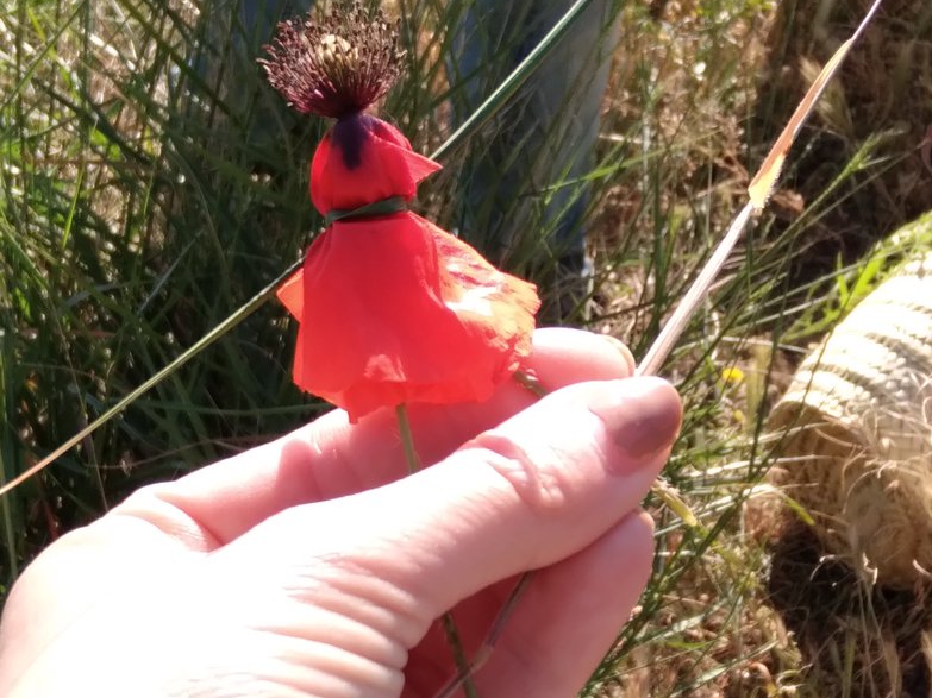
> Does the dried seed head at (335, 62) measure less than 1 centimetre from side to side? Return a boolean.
False
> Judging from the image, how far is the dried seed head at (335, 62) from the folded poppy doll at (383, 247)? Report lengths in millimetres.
28 millimetres
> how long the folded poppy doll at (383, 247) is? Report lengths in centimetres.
6.0 centimetres
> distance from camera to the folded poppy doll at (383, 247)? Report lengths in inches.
11.9 inches
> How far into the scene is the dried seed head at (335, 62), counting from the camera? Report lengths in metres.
0.299 metres
